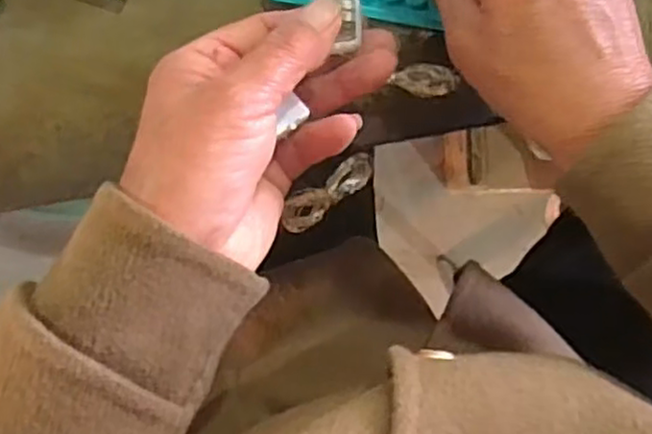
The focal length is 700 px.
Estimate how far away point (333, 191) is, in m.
0.322
